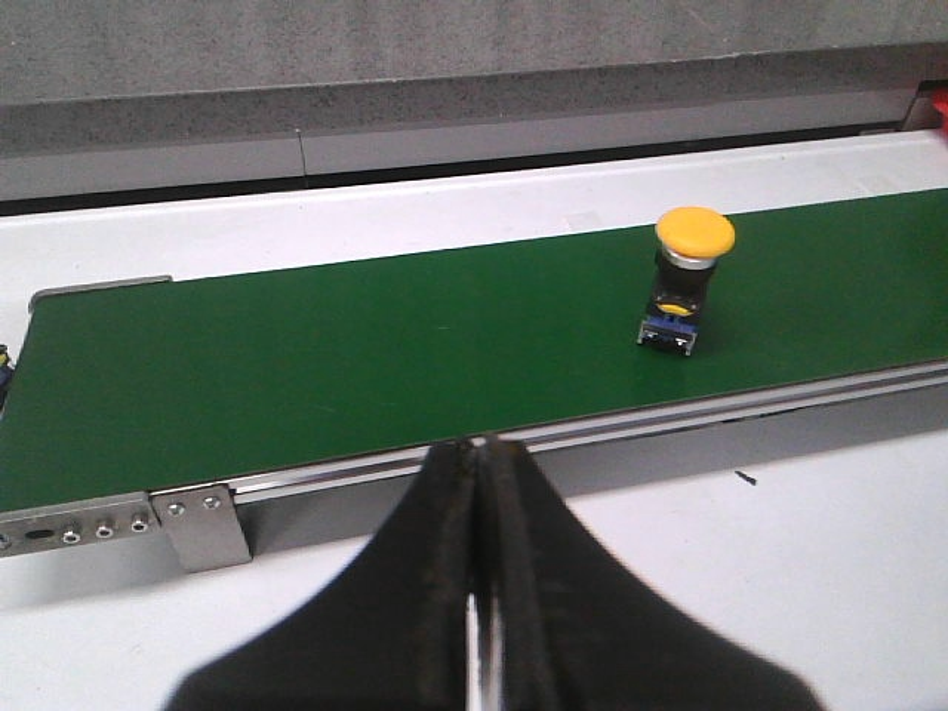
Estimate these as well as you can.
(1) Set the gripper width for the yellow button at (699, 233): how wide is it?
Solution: 0.038 meters
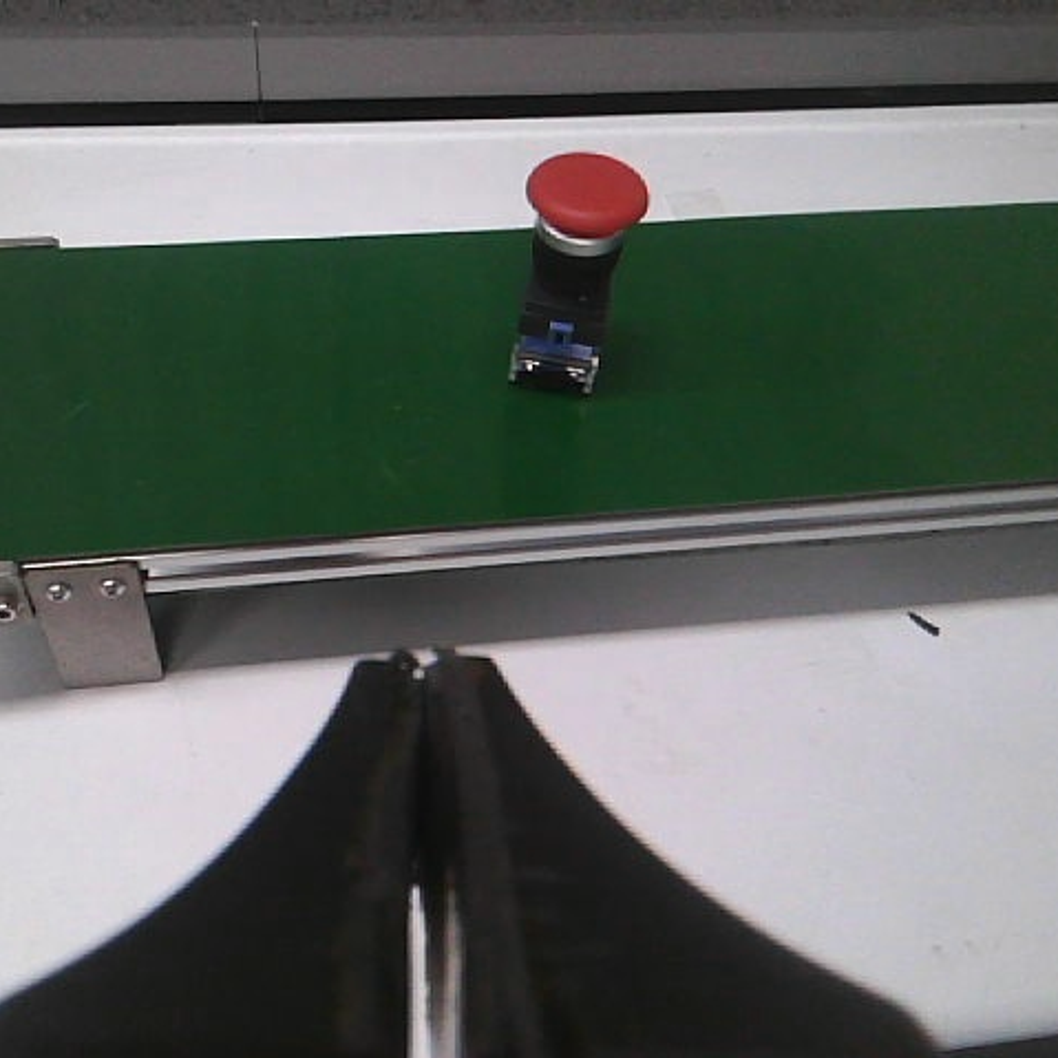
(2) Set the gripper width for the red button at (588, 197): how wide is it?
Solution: 0.037 meters
